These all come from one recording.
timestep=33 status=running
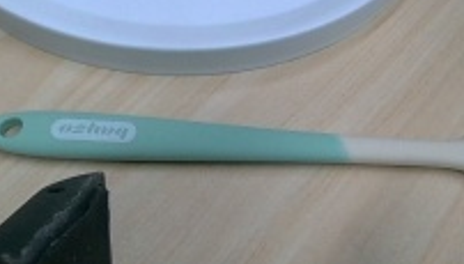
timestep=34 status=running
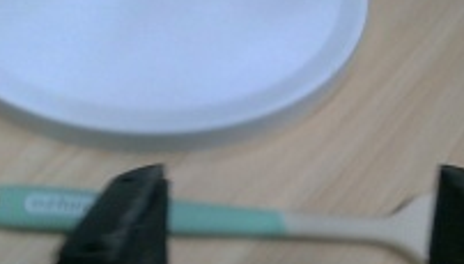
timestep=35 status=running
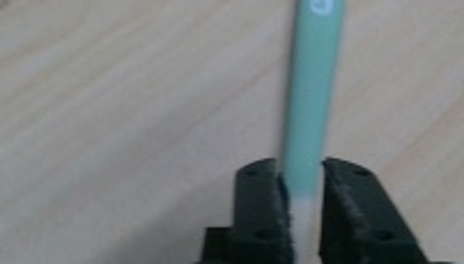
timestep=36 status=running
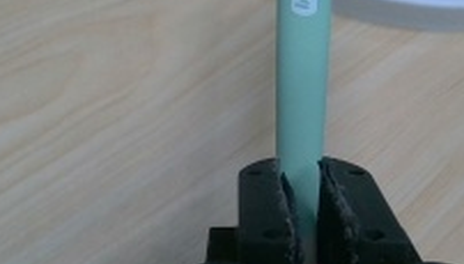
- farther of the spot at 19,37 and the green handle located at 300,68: The spot at 19,37
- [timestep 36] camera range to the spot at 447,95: 17.6 centimetres
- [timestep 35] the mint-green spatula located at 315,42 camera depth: 16.1 centimetres
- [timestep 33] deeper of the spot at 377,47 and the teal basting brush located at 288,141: The spot at 377,47
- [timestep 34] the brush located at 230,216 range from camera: 17.3 centimetres
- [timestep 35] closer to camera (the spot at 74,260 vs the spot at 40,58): The spot at 74,260
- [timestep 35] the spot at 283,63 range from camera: 15.9 centimetres
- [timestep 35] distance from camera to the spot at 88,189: 13.7 centimetres
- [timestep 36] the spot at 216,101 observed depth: 16.5 centimetres
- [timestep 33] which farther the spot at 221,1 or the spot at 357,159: The spot at 221,1
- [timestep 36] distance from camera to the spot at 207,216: 14.2 centimetres
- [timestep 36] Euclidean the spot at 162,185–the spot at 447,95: 10.6 centimetres
